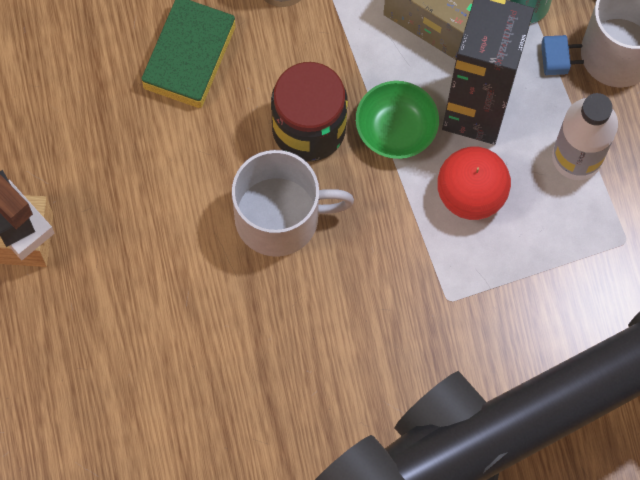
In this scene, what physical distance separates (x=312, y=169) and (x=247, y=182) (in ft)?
0.287

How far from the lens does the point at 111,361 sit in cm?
195.7

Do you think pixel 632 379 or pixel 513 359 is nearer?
pixel 632 379

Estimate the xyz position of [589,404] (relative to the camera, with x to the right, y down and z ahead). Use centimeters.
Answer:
(25.0, 15.3, 174.3)

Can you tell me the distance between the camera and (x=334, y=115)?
1936 mm

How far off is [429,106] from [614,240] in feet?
0.802

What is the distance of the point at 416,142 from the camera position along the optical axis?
2027 millimetres

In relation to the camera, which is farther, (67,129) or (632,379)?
(67,129)

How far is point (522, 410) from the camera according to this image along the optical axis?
171.7 centimetres

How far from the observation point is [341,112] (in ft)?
6.397

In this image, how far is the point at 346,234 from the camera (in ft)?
6.568

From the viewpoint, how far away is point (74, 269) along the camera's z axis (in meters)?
1.987

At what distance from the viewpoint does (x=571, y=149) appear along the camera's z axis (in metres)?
1.951

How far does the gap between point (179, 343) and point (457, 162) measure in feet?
1.136

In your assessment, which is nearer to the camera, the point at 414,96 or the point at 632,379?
the point at 632,379

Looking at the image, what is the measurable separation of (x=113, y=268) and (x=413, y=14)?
1.385ft

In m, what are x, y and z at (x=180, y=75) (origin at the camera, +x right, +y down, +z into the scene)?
(-0.150, -0.177, 2.026)

